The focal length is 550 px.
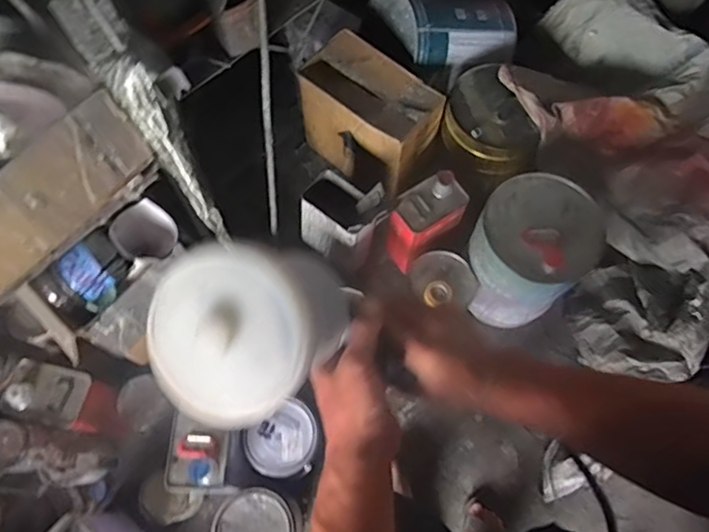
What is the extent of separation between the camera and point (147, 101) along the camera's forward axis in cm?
74.6

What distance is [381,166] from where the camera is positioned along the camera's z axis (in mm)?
1471

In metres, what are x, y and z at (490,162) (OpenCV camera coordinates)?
(0.346, -0.262, 1.408)

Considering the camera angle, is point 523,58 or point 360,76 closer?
point 360,76

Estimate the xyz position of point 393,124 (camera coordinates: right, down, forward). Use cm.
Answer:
(9.1, -33.3, 130.5)

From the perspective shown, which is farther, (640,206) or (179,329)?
(640,206)

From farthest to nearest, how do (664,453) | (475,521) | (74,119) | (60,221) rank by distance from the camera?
1. (475,521)
2. (60,221)
3. (74,119)
4. (664,453)

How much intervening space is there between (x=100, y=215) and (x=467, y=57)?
1.015 m

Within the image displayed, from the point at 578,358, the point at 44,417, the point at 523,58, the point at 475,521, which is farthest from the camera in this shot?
the point at 523,58

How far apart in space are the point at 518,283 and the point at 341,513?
90.7cm

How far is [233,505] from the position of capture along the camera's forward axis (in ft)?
3.654

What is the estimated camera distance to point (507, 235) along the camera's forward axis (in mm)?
1202

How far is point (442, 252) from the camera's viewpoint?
4.371ft

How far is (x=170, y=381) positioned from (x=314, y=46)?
1.428 meters

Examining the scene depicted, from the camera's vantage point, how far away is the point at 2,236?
827mm

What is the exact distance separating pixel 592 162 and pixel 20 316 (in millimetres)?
1307

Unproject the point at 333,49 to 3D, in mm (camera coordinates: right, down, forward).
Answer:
(-52, -531, 1359)

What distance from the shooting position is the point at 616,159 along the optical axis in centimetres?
128.0

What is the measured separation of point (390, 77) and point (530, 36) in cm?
70.3

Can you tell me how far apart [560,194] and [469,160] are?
0.268m

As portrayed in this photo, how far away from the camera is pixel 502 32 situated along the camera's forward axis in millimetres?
1526

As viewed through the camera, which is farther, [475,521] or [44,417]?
[475,521]

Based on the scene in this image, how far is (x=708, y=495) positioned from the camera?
0.403 metres
